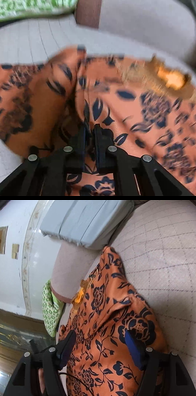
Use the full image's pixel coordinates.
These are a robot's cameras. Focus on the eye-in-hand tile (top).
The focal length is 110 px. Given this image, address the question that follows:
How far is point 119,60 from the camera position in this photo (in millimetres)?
218

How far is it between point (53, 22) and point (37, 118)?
0.35 m

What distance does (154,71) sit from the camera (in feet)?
0.71

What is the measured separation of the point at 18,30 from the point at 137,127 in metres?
0.43

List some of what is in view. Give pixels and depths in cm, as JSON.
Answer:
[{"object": "beige backrest", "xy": [144, 16], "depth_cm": 25.6}, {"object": "beige quilted sofa seat", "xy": [19, 38], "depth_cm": 24.1}]

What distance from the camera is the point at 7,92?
0.15 m

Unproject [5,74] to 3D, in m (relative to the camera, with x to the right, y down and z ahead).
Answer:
(-0.190, -0.049, 0.172)

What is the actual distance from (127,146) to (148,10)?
14.65 inches

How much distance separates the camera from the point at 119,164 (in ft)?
0.20

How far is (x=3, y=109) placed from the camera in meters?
0.13

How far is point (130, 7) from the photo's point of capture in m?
0.25

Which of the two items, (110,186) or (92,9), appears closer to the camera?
(110,186)

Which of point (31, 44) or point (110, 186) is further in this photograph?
point (31, 44)

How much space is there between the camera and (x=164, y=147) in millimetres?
149

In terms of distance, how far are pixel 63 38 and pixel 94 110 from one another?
0.775 feet

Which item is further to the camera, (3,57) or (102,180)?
(3,57)

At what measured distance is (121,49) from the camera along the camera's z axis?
292 mm

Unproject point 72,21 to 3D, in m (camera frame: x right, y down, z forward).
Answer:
(-0.085, -0.271, 0.323)
